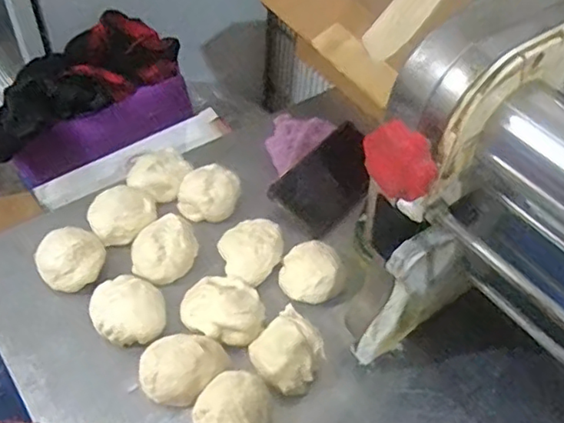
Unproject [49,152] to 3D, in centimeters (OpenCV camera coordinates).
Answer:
(-38.4, -9.7, 98.8)

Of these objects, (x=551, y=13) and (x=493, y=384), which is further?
(x=493, y=384)

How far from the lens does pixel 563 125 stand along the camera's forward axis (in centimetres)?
35.6

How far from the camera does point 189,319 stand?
58.4 centimetres

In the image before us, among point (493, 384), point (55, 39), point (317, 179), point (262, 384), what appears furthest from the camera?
point (55, 39)

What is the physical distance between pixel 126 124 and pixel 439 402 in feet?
2.302

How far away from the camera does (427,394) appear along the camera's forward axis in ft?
1.874

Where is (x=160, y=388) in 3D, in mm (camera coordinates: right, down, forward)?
(-108, 157, 532)

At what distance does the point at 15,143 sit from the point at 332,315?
0.624 metres

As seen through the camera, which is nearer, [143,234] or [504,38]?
[504,38]

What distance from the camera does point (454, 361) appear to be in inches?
23.43

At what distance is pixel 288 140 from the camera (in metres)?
0.750

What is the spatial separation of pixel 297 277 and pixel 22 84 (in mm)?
633

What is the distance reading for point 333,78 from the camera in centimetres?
84.9

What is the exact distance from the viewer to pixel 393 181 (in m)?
0.333

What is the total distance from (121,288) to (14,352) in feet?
0.396

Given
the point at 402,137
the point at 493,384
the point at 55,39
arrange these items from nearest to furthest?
the point at 402,137 < the point at 493,384 < the point at 55,39

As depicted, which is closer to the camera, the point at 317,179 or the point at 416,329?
the point at 416,329

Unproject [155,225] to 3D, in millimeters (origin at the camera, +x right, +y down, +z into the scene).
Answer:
(-135, 15, 641)

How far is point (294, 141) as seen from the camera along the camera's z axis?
74.8 cm

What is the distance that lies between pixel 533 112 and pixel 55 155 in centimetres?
83.1

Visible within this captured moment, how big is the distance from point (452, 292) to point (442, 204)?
0.698ft

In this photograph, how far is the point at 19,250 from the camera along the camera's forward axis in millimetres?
640
